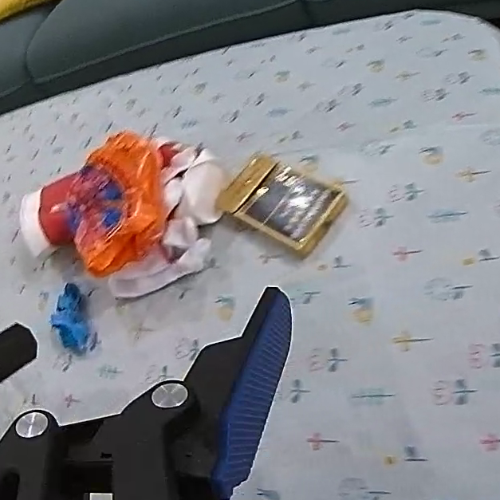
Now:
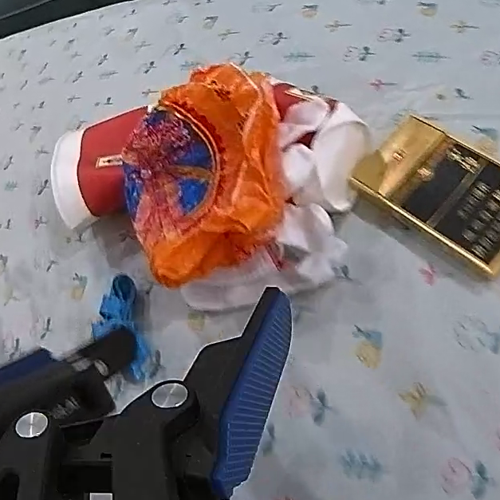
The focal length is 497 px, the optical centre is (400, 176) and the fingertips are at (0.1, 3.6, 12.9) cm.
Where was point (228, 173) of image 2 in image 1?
[132, 201]
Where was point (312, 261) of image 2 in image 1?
[187, 255]
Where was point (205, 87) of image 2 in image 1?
[114, 147]
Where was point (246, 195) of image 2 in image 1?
[141, 213]
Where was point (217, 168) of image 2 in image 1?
[126, 199]
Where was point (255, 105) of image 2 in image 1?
[145, 155]
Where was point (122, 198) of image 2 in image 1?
[69, 229]
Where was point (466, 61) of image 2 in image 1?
[305, 111]
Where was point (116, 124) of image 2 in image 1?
[64, 182]
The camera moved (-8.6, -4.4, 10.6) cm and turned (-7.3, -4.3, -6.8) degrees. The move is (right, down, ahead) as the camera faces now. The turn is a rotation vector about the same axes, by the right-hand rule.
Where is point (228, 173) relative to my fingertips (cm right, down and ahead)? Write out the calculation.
In image 1: (132, 201)
Lens distortion: large, but it has little effect on this depth
Corrected for the turn = (132, 201) rotated by (7.3, 4.3, 6.8) degrees = (180, 109)
Parallax in y = 109 - 173 = -64 px
Pixels from centre = 109 - 176 = -67 px
Depth = (focal length · move down - pixels from centre · move ahead) / parallax = (497 · (-4.4) - (-67) · 10.6) / (-64) = (-2186.8 - (-710.2)) / (-64) = -1476.6 / (-64) = 23.1 cm
Right of the camera ≈ -8.3 cm
Down from the camera ≈ -0.2 cm
From the fingertips = (right, down, depth) - fingertips = (-8.3, -0.2, 23.1) - (0.1, 3.6, 12.9) = (-8.4, -3.8, 10.2) cm
Is that point where the fingertips would close? no
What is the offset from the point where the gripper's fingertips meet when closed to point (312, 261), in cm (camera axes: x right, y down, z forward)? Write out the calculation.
In image 1: (187, 255)
Lens distortion: large, but it has little effect on this depth
Corrected for the turn = (187, 255) rotated by (7.3, 4.3, 6.8) degrees = (228, 167)
Parallax in y = 167 - 261 = -94 px
Pixels from centre = 167 - 176 = -9 px
Depth = (focal length · move down - pixels from centre · move ahead) / parallax = (497 · (-4.4) - (-9) · 10.6) / (-94) = (-2186.8 - (-95.4)) / (-94) = -2091.4 / (-94) = 22.2 cm
Right of the camera = (x - centre x) · depth / focal length = (312 - 400) · 22.2 / 497 = -3.9 cm
Down from the camera = (y - centre y) · depth / focal length = (261 - 176) · 22.2 / 497 = 3.8 cm
From the fingertips = (right, down, depth) - fingertips = (-3.9, 3.8, 22.2) - (0.1, 3.6, 12.9) = (-4.0, 0.2, 9.3) cm
Is that point where the fingertips would close? no
